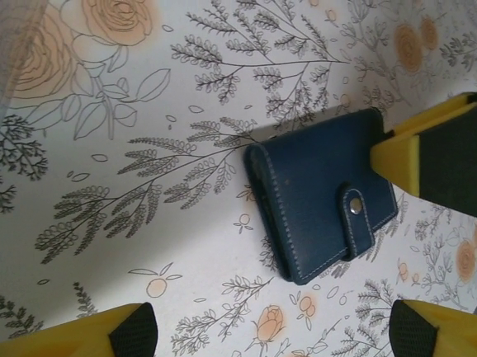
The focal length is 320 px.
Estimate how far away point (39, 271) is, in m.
0.113
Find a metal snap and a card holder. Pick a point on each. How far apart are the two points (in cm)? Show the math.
Metal snap: at (356, 207), depth ≈ 18.6 cm
Card holder: at (322, 194), depth ≈ 17.3 cm
Gap across the image ≈ 2.3 cm
Depth gap = 18.6 − 17.3 = 1.3 cm
Straight-line distance = √(gap across the image² + depth gap²) = √(2.3² + 1.3²) = 2.6 cm
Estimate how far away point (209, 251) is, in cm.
15.1
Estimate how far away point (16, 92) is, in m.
0.110
